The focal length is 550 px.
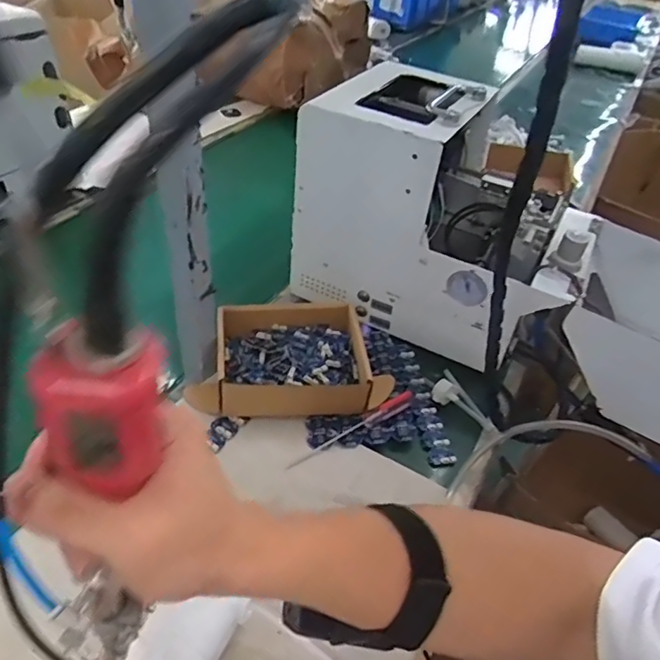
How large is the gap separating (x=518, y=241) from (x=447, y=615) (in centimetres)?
40.6

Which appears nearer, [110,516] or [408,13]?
[110,516]

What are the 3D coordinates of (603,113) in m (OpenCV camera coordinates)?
(0.767, -0.607, 1.547)

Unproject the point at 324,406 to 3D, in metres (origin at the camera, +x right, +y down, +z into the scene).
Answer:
(-0.006, 0.083, 0.598)

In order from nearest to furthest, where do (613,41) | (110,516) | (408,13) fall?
(110,516) → (408,13) → (613,41)

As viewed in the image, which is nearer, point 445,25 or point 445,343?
point 445,343

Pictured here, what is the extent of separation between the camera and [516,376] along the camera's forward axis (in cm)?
71.6

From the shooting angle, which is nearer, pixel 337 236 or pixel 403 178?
pixel 403 178

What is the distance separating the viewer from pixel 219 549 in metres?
0.247

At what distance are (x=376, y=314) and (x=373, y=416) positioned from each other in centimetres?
15.4

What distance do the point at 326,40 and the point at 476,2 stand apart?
3.489 feet

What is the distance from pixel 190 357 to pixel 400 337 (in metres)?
0.264

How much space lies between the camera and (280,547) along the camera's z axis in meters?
0.269

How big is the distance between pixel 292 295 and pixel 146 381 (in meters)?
0.565

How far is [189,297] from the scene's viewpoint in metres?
0.548

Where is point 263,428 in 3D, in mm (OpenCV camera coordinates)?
(-71, 105, 590)

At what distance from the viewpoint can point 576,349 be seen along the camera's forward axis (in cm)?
59.3

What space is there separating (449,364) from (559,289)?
0.163 meters

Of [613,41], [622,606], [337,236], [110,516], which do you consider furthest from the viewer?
[613,41]

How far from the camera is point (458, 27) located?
2.009 m

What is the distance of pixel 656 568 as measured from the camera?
11.65 inches

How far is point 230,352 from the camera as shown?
64.3 cm

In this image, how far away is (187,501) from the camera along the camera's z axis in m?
0.236
